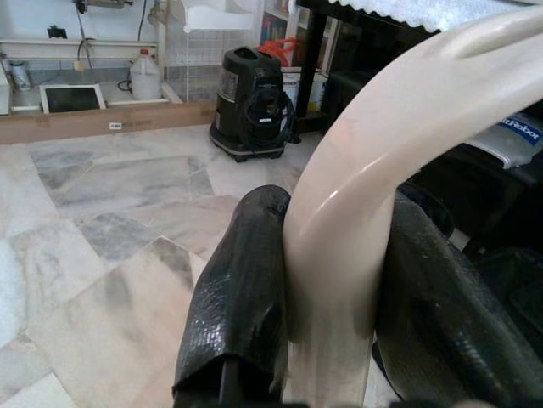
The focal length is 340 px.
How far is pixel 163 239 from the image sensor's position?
1.08 meters

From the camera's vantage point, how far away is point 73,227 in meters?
1.06

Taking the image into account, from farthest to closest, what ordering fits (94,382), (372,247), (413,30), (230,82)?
(230,82)
(413,30)
(94,382)
(372,247)

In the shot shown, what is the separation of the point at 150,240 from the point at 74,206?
0.31 meters

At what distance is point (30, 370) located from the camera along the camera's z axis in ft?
2.42

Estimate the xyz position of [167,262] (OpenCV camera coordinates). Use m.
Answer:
(-0.306, 0.184, 1.007)

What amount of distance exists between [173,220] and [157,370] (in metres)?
0.50

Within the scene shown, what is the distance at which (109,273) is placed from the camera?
0.95 m

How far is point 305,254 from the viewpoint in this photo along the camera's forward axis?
63mm

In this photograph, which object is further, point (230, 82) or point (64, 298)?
point (230, 82)

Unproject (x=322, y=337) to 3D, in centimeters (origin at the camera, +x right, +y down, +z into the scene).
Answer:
(1.1, 2.9, 7.4)

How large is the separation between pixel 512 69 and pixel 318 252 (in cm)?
6.0

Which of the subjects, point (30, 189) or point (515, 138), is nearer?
point (515, 138)

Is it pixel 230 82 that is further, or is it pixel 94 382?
pixel 230 82

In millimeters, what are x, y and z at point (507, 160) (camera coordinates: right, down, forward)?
(540, -90, 785)

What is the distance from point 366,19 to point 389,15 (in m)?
0.10

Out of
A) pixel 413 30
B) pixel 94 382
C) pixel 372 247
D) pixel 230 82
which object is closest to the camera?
pixel 372 247

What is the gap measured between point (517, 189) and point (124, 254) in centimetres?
106.0

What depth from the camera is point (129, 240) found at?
1052 millimetres

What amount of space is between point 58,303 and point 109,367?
231 millimetres

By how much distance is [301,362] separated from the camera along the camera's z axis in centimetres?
8.2

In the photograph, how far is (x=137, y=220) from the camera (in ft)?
3.70

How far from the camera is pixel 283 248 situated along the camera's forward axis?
6.7 cm
